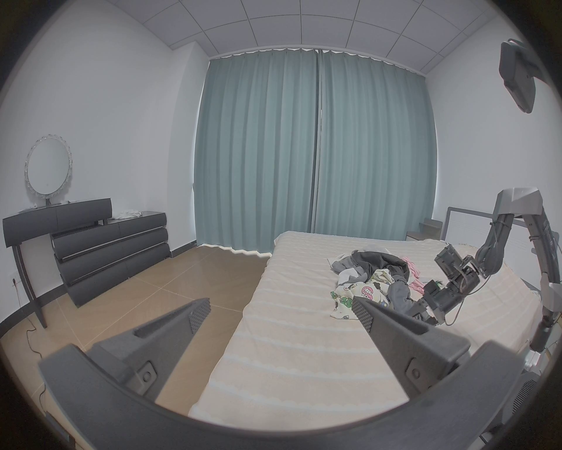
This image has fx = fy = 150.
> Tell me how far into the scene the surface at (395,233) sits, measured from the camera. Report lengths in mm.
1635
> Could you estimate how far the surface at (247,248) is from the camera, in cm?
196.6
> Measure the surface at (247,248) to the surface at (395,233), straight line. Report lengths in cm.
194.8
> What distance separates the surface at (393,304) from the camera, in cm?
38.3
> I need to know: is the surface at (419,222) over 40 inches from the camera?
yes
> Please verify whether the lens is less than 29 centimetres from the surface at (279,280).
no
